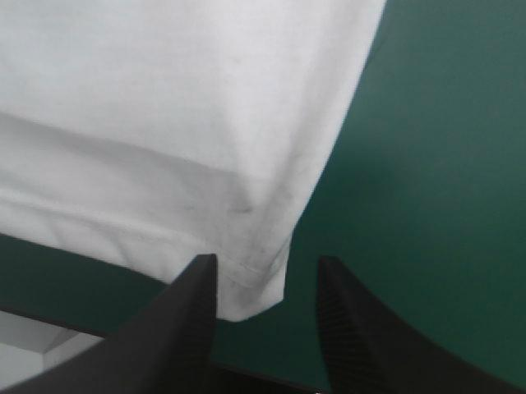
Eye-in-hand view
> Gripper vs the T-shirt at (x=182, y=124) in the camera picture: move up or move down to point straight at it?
Up
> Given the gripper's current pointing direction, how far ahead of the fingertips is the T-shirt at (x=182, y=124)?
4.1cm
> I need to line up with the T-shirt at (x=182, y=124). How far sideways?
Left 3.0cm
